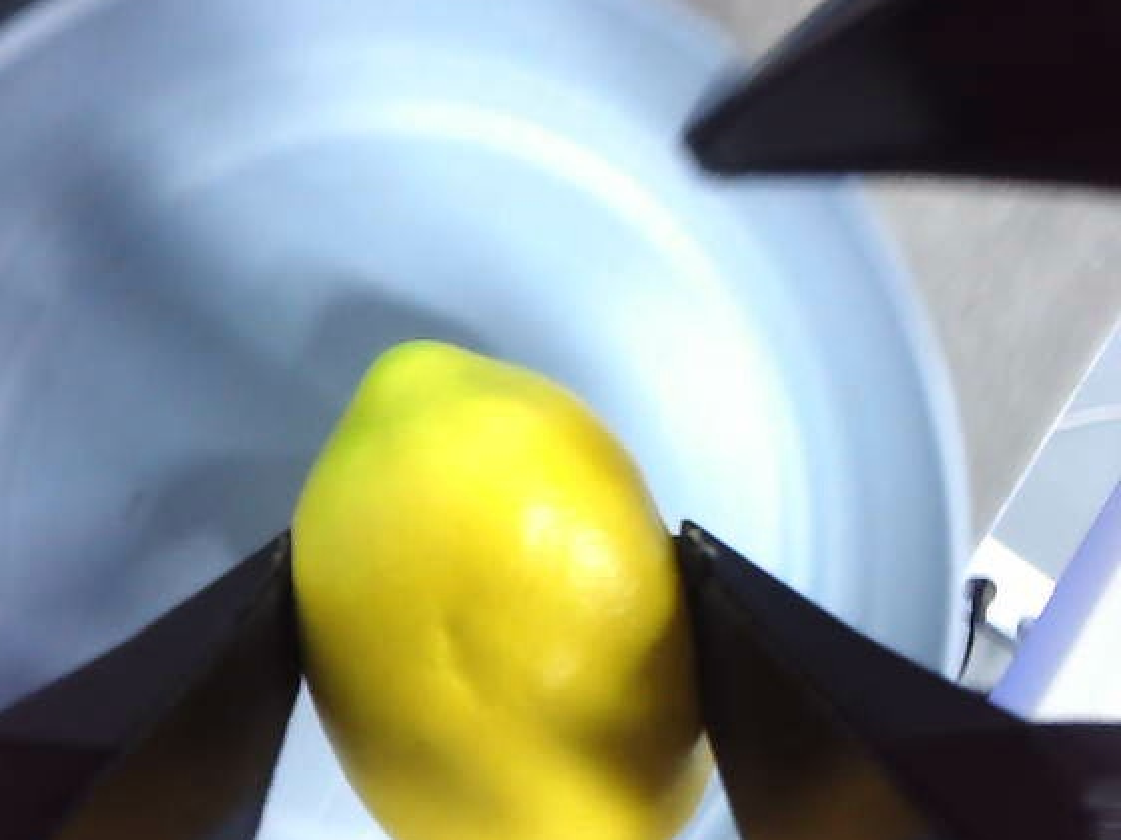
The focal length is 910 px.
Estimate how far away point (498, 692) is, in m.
0.105
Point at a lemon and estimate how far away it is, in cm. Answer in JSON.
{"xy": [492, 608], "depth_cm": 10.6}
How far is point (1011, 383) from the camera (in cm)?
32.0
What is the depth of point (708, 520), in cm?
22.8
